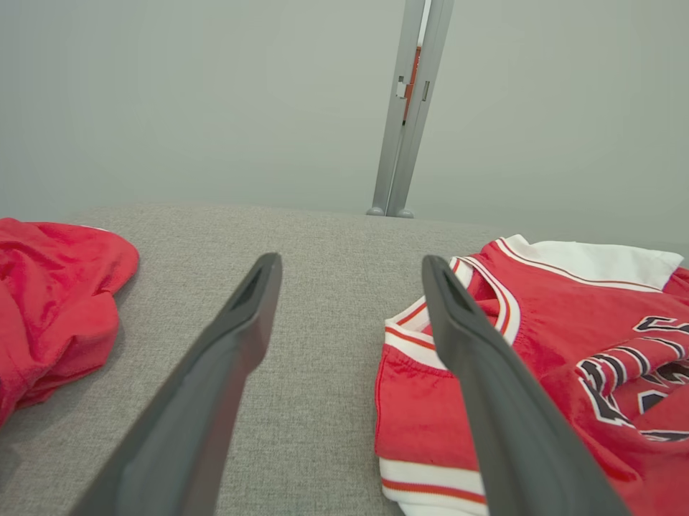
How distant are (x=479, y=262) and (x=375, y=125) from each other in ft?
1.393

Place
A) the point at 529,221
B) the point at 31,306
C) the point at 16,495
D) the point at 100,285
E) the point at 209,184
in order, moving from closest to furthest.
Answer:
the point at 16,495
the point at 31,306
the point at 100,285
the point at 209,184
the point at 529,221

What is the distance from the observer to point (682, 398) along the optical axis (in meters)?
0.205

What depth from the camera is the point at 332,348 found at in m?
0.244

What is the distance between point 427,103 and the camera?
644mm

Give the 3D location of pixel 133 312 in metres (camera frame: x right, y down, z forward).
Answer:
(-0.154, 0.040, 0.253)

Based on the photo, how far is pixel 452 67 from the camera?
2.010 feet

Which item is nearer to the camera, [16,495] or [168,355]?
[16,495]

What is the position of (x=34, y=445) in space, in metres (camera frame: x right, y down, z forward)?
(-0.159, 0.097, 0.172)

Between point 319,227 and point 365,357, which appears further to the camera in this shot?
point 319,227

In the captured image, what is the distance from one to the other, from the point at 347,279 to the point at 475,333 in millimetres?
235

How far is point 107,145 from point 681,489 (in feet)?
2.816

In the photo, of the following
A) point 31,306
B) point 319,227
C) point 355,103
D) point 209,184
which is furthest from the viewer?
point 209,184

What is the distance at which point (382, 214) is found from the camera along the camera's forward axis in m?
0.764

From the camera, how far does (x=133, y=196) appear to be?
0.710 metres

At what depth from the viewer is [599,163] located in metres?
0.723

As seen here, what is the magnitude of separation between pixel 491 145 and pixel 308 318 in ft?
1.964

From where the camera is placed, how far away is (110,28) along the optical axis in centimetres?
54.6

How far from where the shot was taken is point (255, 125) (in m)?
0.648

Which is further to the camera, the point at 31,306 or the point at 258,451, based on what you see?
the point at 31,306

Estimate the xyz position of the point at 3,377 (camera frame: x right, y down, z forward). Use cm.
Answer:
(-16.1, 5.7, 15.8)

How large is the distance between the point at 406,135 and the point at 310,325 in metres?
0.528

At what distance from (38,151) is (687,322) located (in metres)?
0.963
